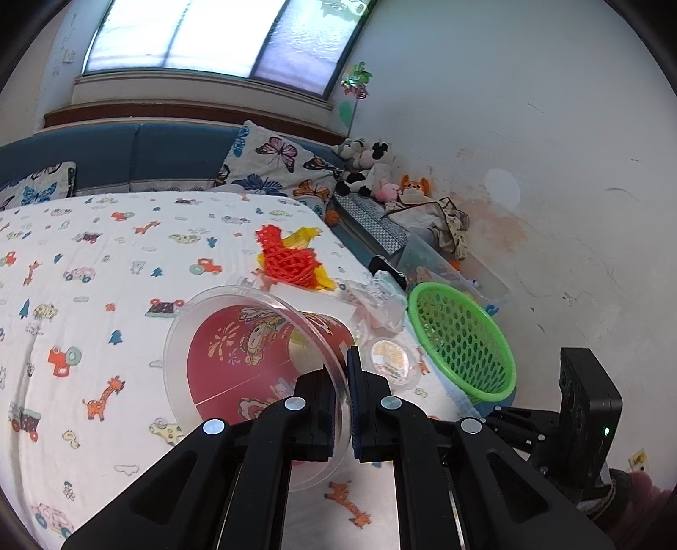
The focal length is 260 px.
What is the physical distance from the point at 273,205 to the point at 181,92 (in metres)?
1.552

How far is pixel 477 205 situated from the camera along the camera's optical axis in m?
1.006

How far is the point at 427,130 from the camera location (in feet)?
3.766

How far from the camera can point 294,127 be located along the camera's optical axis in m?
1.387

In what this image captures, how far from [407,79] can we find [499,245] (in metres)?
1.148

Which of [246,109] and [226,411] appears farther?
[246,109]

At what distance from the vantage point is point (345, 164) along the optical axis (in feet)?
4.612

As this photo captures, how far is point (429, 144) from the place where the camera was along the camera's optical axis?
1154 millimetres

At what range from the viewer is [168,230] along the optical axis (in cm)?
34.2

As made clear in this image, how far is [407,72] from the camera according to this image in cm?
115.8

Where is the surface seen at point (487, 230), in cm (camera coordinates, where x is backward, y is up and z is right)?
(-98.1, 25.0, 65.2)

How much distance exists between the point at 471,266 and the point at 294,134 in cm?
127.3

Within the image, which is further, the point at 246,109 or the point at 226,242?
the point at 246,109

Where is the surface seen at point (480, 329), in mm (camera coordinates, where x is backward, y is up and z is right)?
(-520, -93, 320)

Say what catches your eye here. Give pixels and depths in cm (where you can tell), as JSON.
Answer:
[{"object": "clear storage bin", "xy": [449, 262]}, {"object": "green mesh basket", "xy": [461, 343]}, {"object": "white sheet", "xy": [106, 262]}, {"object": "red printed paper cup", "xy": [237, 364], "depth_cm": 12.3}]

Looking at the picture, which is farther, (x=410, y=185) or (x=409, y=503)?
(x=410, y=185)

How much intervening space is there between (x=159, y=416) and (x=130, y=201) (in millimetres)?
412

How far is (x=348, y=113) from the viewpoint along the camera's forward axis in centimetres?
143.5
